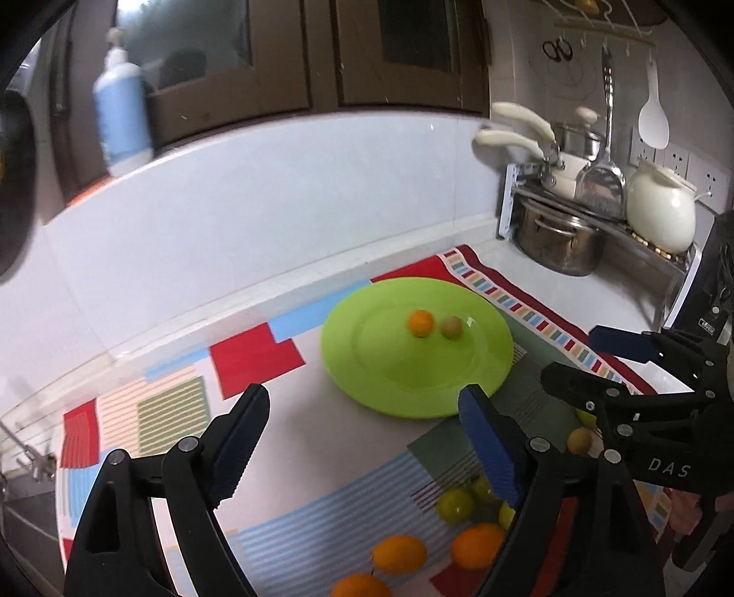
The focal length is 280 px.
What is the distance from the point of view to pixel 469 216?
0.489 metres

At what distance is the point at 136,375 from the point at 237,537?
253 mm

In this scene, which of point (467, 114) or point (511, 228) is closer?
point (467, 114)

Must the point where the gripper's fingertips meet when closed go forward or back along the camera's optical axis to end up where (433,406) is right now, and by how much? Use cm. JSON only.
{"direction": "forward", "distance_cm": 11.1}

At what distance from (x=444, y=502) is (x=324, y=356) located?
187 mm

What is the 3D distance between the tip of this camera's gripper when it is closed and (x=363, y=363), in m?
0.171

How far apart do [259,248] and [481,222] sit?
16.29 inches

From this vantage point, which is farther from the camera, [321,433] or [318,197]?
[318,197]

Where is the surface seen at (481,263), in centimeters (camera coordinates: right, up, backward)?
(20.3, 8.3, -45.2)

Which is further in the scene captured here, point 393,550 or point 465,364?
point 465,364

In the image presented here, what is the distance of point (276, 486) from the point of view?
202 mm

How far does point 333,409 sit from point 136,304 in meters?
0.266

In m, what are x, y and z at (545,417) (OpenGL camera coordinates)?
(0.184, -0.108, -0.228)

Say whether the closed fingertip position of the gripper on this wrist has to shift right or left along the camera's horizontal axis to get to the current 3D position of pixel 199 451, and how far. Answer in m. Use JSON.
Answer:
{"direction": "left", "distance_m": 0.049}

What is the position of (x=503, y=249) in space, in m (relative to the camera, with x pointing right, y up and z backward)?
(0.279, 0.123, -0.505)

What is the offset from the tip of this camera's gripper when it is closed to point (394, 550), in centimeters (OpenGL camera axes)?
(2.1, -12.5, -0.7)

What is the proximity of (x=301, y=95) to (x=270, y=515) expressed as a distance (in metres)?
0.474

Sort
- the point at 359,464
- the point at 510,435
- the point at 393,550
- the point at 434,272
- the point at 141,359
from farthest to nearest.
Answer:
1. the point at 434,272
2. the point at 141,359
3. the point at 359,464
4. the point at 393,550
5. the point at 510,435

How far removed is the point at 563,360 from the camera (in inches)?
11.04

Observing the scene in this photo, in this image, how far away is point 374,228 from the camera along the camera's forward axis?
39.7cm

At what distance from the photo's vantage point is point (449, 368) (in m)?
0.287

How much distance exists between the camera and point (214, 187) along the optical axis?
0.252 metres

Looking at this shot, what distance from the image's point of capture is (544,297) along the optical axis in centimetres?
38.0

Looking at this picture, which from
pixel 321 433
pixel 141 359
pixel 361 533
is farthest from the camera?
pixel 141 359

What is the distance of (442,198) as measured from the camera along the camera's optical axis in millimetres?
433

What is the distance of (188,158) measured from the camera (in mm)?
218

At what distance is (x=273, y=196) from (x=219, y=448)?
11.45 inches
